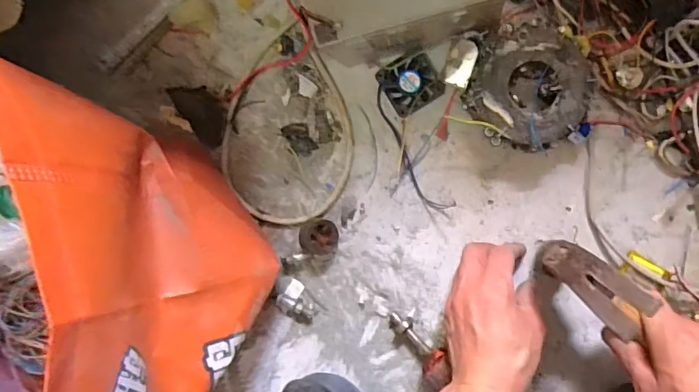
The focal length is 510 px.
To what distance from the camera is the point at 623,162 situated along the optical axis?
1.426 feet

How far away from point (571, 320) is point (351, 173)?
253mm

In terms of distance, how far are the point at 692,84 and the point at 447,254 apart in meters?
0.27

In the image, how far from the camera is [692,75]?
397mm

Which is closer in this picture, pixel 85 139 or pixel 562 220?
pixel 85 139

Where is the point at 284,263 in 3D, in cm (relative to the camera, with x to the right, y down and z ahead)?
(-5.8, 6.3, 49.9)

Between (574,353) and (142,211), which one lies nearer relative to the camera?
(142,211)

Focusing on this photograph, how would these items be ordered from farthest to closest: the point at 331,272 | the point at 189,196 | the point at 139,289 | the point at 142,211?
the point at 331,272
the point at 189,196
the point at 142,211
the point at 139,289

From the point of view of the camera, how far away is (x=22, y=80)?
34.4cm

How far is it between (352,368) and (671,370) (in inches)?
11.50

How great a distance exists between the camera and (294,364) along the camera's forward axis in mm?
527

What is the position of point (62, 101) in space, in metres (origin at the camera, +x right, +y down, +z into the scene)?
(-0.180, -0.062, 0.364)

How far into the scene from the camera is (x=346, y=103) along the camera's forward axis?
19.45 inches

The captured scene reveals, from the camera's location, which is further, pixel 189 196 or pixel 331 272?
pixel 331 272

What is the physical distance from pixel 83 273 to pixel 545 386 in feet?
1.29

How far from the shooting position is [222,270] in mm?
438

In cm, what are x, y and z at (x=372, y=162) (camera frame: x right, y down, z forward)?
(2.4, -3.2, 49.1)

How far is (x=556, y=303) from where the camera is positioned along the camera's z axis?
0.46 metres

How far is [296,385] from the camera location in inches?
19.65

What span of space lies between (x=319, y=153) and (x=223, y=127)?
98 mm

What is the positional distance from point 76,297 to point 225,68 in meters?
0.29

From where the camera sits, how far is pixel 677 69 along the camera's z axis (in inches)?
15.84

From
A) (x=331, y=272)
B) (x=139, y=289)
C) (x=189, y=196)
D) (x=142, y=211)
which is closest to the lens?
(x=139, y=289)
